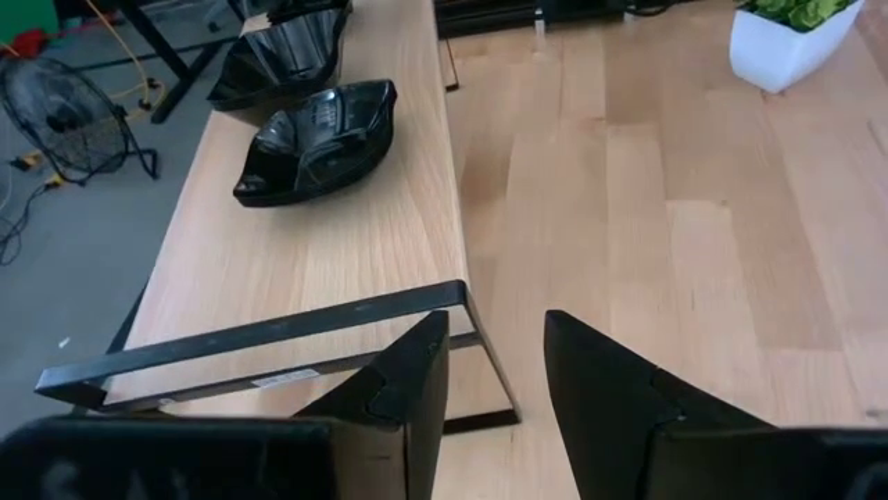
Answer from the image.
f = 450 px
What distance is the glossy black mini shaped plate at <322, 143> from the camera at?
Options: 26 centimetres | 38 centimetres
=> 26 centimetres
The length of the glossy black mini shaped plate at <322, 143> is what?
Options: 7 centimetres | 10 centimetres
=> 10 centimetres
